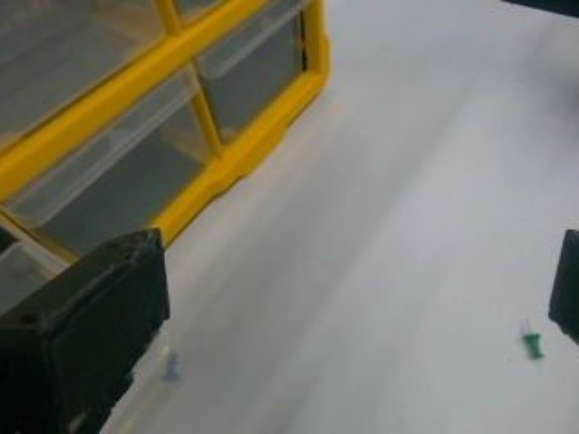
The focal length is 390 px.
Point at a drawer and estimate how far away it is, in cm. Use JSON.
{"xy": [96, 198], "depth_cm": 21.2}
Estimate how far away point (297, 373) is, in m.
0.23
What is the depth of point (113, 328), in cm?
6.8
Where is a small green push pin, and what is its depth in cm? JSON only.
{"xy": [531, 337], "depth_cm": 23.1}
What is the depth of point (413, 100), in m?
0.36
